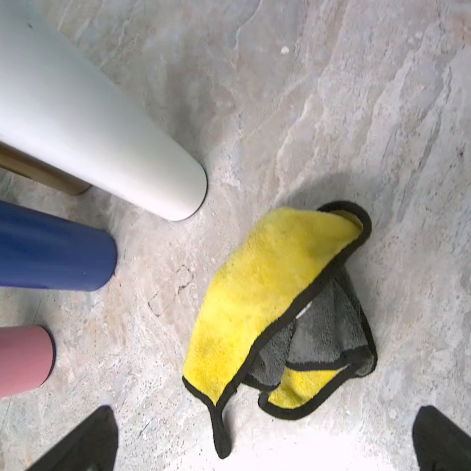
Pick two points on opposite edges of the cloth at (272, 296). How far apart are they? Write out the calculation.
Real span ≈ 13.0 cm
Edges: (244, 241), (326, 399)
Span in the image = √((326 − 244)² + (399 − 241)²) = 178 px
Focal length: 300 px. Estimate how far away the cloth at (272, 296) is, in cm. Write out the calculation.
Distance from the camera = focal length × real span / span in the image = 300 × 13.0 / 178 = 21.9 cm
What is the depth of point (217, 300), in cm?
23.5
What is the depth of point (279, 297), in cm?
21.2
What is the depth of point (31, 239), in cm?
24.1
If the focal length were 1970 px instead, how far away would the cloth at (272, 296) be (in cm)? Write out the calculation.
Distance from the camera = focal length × real span / span in the image = 1970 × 13.0 / 178 = 143.9 cm
